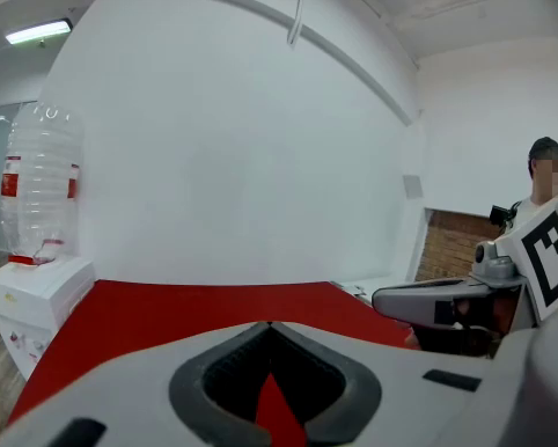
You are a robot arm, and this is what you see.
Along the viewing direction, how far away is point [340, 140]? 95.9 centimeters
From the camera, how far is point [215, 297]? 61.5 centimeters
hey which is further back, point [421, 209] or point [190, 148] point [421, 209]
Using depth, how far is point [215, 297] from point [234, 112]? 75.1 centimeters
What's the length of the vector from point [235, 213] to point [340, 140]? 74.4 centimeters
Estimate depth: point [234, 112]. 65.4 centimeters
